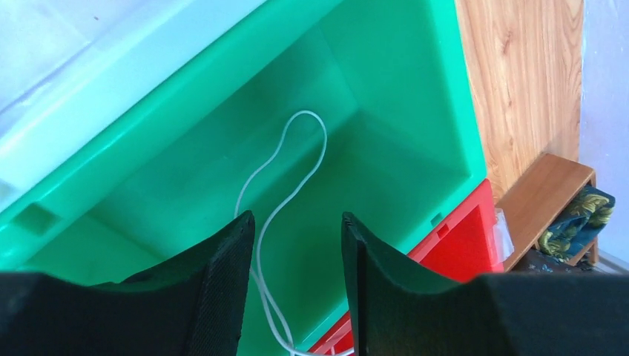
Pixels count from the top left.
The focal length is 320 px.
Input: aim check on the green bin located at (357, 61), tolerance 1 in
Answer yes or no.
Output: no
